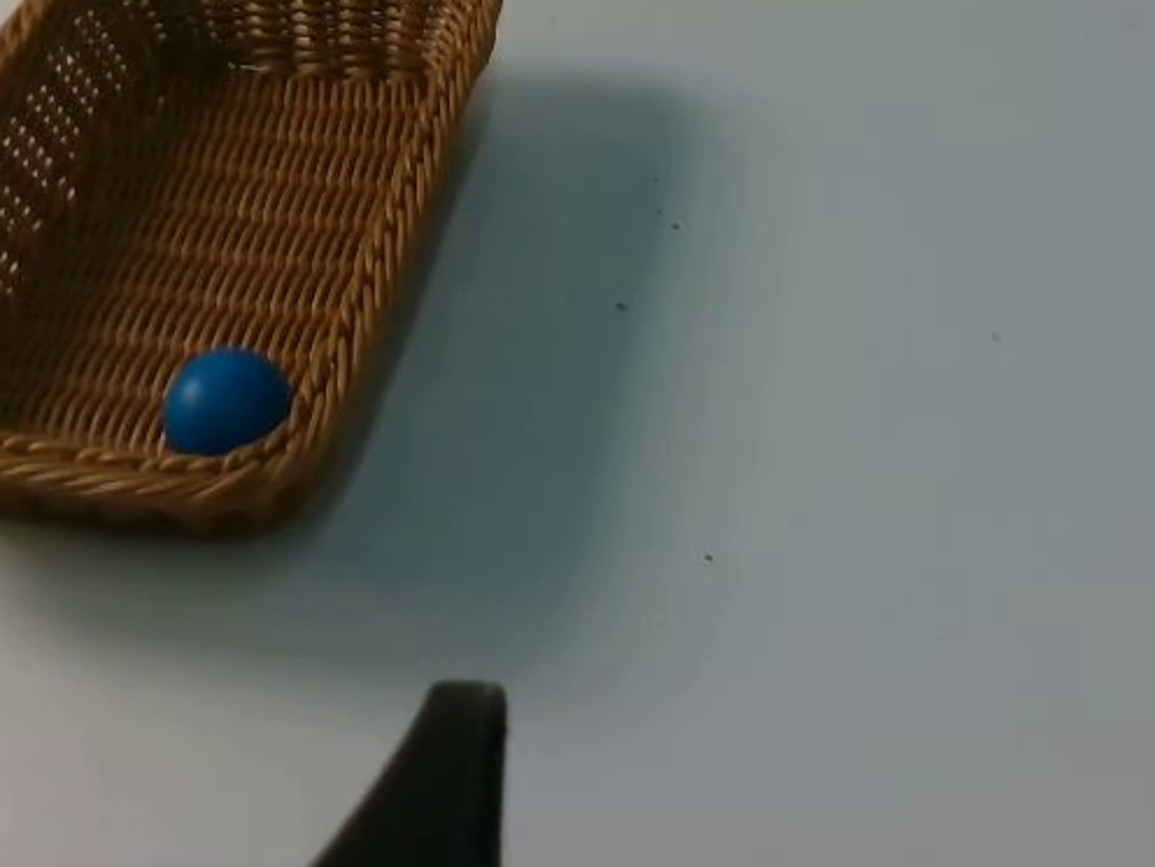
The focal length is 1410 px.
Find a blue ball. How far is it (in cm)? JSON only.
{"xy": [229, 397], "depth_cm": 45.3}
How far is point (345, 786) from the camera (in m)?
0.41
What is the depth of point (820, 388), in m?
0.50
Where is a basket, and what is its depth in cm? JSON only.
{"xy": [182, 164], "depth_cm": 59.0}
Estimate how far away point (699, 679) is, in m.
0.43
